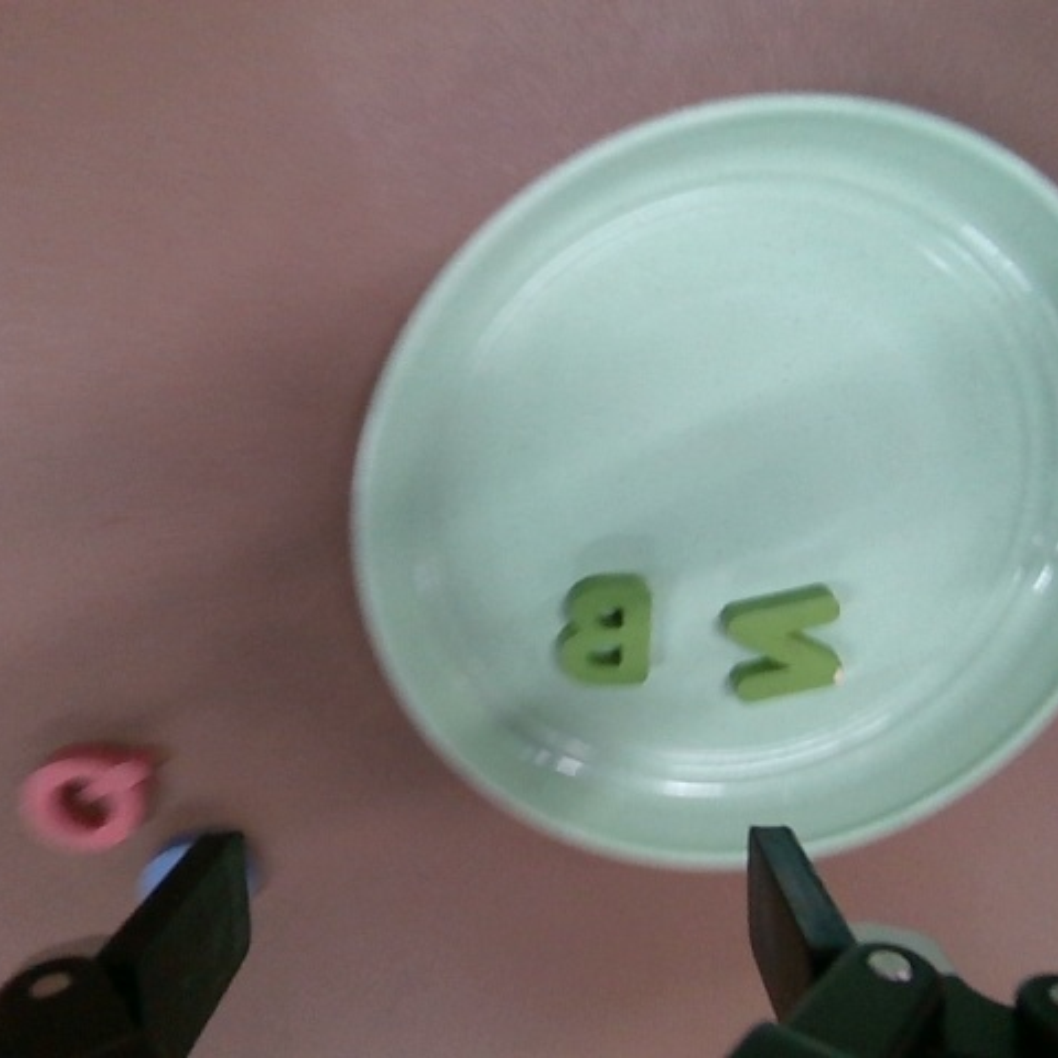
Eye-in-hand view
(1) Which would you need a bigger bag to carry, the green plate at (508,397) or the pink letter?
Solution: the green plate
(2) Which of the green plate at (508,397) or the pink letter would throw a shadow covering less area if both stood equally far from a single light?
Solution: the pink letter
